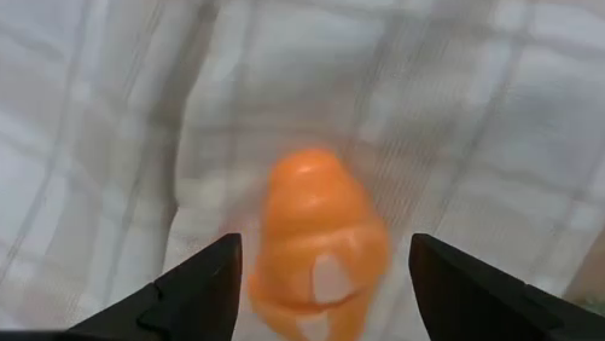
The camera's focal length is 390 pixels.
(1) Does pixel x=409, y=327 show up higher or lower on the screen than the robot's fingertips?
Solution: lower
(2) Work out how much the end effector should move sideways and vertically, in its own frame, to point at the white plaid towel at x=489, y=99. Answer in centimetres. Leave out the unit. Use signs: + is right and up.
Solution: (4.5, 4.0)
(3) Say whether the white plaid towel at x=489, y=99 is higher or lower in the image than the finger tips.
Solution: higher
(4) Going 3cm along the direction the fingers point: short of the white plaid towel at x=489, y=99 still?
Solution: no
